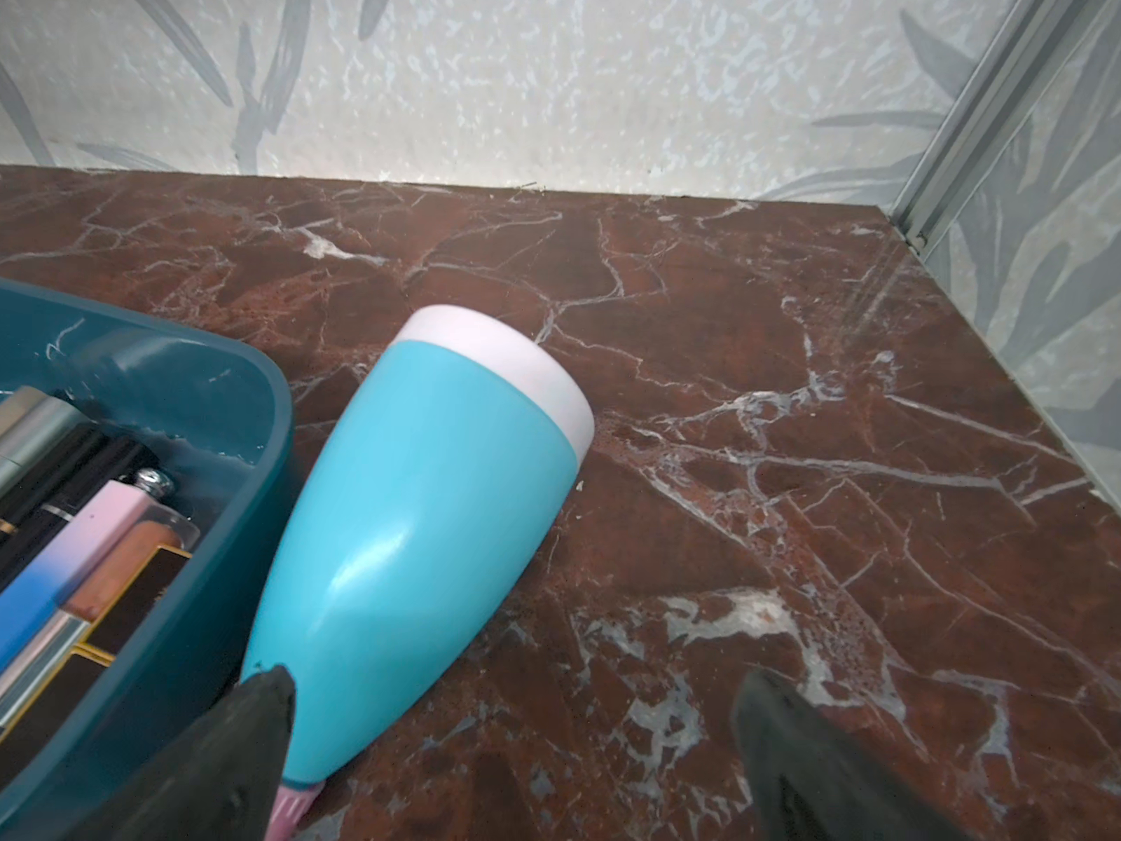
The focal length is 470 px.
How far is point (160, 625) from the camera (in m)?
0.12
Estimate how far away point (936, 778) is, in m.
0.16
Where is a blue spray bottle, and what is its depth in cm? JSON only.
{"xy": [429, 503], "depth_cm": 13.5}
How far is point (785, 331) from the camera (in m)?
0.30
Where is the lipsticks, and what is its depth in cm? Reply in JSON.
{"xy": [28, 539], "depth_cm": 18.5}
